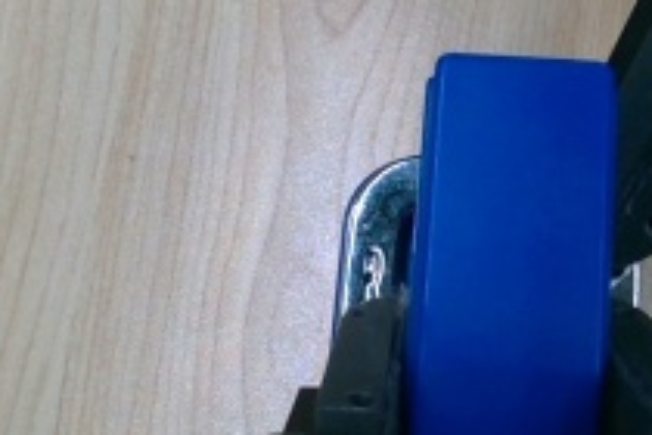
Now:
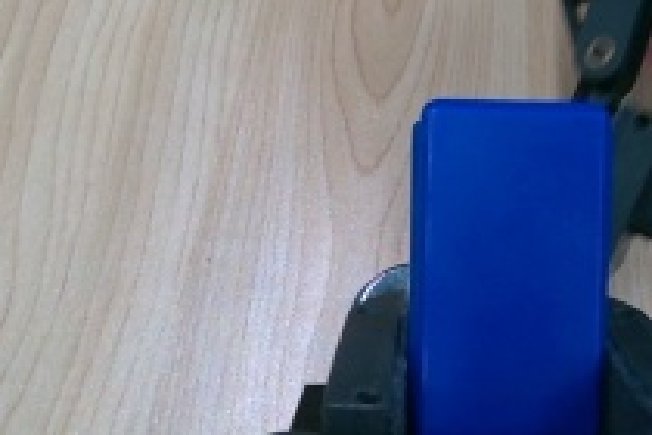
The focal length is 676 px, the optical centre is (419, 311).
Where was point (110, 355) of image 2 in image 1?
[16, 283]
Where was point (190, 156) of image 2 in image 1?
[108, 10]
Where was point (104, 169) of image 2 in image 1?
[0, 28]
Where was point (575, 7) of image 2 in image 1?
out of view
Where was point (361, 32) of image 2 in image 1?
out of view
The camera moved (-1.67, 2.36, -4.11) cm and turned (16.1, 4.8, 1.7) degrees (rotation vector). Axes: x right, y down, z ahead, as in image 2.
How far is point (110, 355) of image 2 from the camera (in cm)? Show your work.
In image 1: (16, 283)
Lens distortion: small
Without the rotation = (16, 283) rotated by (-16.1, -4.8, -1.7) degrees = (-78, 494)
Parallax in x = -78 - 110 = -188 px
Pixels from centre = -78 - 419 = -497 px
Depth = (focal length · move right - pixels from centre · move ahead) / parallax = (676 · (-1.67) - (-497) · (-4.11)) / (-188) = (-1128.92 - 2042.67) / (-188) = -3171.59 / (-188) = 16.9 cm
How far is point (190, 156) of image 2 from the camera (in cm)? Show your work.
In image 1: (108, 10)
Lens distortion: small
Without the rotation = (108, 10) rotated by (-16.1, -4.8, -1.7) degrees = (58, 219)
Parallax in x = 58 - 190 = -132 px
Pixels from centre = 58 - 419 = -361 px
Depth = (focal length · move right - pixels from centre · move ahead) / parallax = (676 · (-1.67) - (-361) · (-4.11)) / (-132) = (-1128.92 - 1483.71) / (-132) = -2612.63 / (-132) = 19.8 cm
